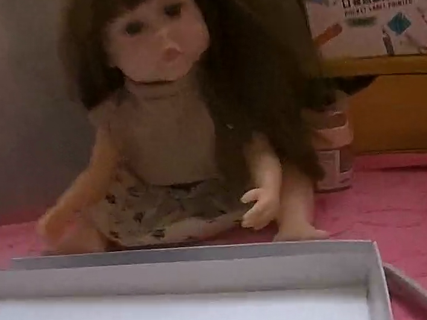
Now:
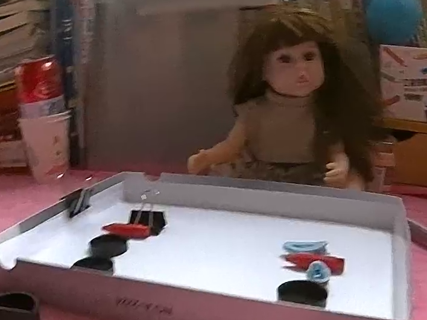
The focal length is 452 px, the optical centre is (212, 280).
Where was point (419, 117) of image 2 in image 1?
[376, 51]
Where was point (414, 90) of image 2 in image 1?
[360, 11]
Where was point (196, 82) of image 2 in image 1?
[38, 77]
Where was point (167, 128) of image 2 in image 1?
[23, 149]
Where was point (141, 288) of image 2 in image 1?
out of view
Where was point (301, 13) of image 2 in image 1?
out of view
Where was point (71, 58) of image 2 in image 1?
out of view
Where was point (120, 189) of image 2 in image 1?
out of view
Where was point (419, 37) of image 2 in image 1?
out of view
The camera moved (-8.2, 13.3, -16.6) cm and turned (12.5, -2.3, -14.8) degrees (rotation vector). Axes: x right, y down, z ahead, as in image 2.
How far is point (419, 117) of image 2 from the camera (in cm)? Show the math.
In image 1: (376, 51)
Lens distortion: too large to triangulate
Depth by eye ≈ 50.4 cm
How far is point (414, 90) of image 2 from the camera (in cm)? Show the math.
In image 1: (360, 11)
Lens distortion: too large to triangulate
Depth by eye ≈ 49.2 cm
